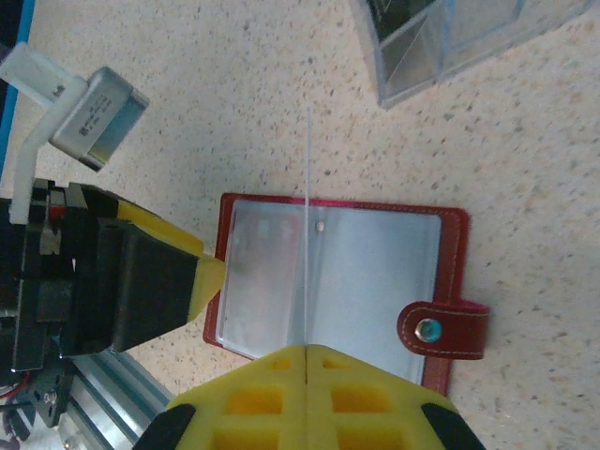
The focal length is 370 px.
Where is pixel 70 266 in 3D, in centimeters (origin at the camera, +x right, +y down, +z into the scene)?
(-10.2, 1.7, 16.1)

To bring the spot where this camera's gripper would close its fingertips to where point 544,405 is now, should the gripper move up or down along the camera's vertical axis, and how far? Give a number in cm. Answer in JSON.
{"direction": "down", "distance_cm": 3.7}

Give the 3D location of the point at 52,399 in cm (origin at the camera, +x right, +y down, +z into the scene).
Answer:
(-25.3, 17.4, 36.8)

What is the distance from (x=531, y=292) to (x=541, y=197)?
4.0cm

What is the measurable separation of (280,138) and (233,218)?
61 mm

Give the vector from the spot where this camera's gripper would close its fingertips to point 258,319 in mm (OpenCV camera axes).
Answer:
(-27, 20, 128)

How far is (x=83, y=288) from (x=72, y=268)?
0.010m

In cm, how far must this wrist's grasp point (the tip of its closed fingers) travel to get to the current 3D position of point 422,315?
7.9

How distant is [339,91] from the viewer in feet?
0.705

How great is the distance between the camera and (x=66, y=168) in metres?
0.418

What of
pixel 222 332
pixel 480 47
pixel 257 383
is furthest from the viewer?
pixel 222 332

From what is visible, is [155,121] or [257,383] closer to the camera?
[257,383]

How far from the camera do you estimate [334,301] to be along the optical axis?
0.197 meters

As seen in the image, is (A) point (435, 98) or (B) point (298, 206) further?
(B) point (298, 206)

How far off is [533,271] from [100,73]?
0.204 meters

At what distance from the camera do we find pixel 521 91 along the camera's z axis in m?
0.161

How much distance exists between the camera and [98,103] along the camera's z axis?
161 millimetres

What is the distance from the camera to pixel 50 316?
0.150 metres

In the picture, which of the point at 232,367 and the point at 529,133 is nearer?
the point at 529,133

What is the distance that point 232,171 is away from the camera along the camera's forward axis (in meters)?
0.261

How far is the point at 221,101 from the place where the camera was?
274mm

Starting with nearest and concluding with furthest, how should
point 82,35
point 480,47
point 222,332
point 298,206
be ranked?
point 480,47 < point 298,206 < point 222,332 < point 82,35

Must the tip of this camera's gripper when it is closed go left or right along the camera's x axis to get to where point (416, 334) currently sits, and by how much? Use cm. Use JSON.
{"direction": "right", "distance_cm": 4.7}

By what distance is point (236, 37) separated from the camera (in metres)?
0.270

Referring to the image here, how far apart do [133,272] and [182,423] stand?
122 mm

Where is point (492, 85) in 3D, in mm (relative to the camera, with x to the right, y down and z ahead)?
(88, -66, 168)

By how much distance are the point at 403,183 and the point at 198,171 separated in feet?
0.535
